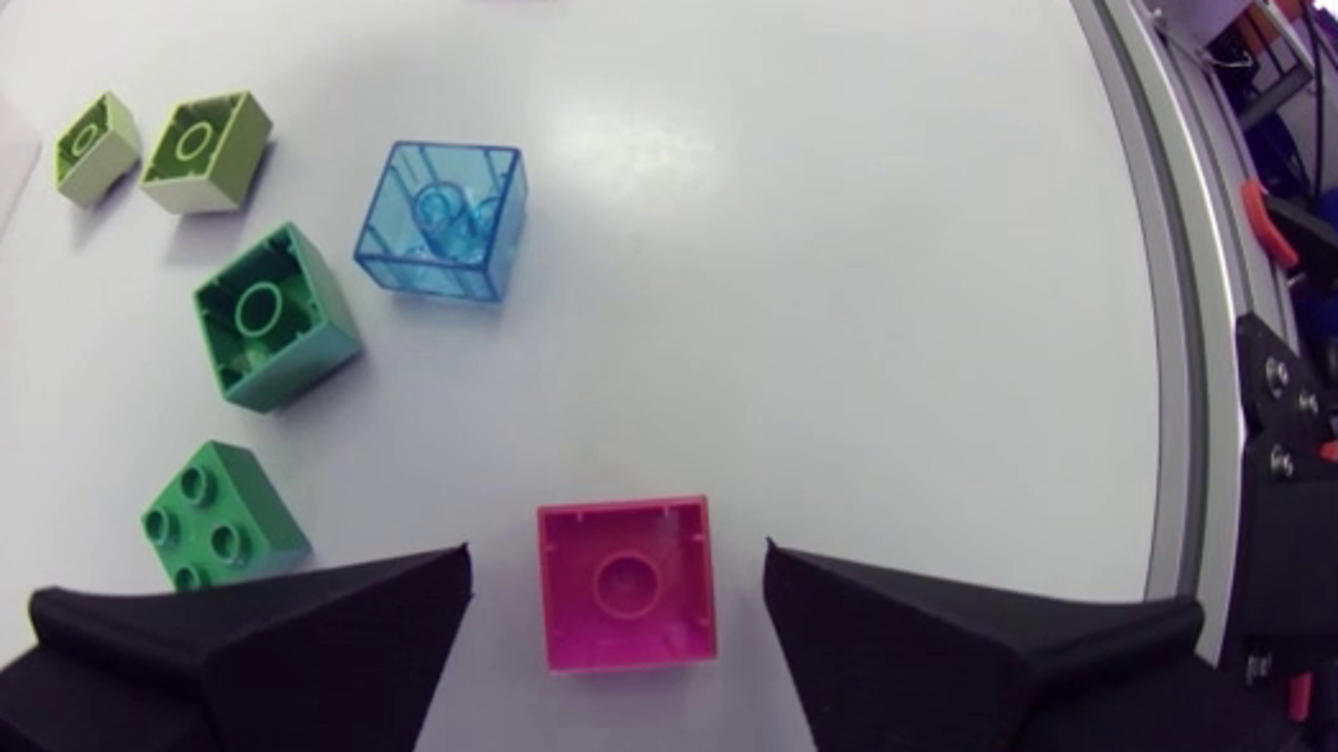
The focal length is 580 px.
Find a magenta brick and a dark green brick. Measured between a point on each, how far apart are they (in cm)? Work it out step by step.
Magenta brick: pixel (628, 607), depth ~ 10.5 cm
Dark green brick: pixel (275, 315), depth ~ 11.3 cm
Offset across the image ~ 9.8 cm
Depth offset = 11.3 - 10.5 = 0.8 cm
Distance = sqrt(offset across the image**2 + depth offset**2) = sqrt(9.8**2 + 0.8**2) = 9.8 cm
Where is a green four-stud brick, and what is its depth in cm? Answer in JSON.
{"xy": [226, 515], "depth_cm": 10.7}
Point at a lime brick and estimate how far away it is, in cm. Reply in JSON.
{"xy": [205, 147], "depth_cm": 12.3}
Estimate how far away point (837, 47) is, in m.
0.156
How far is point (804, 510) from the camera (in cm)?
12.9
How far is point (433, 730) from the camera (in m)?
0.117
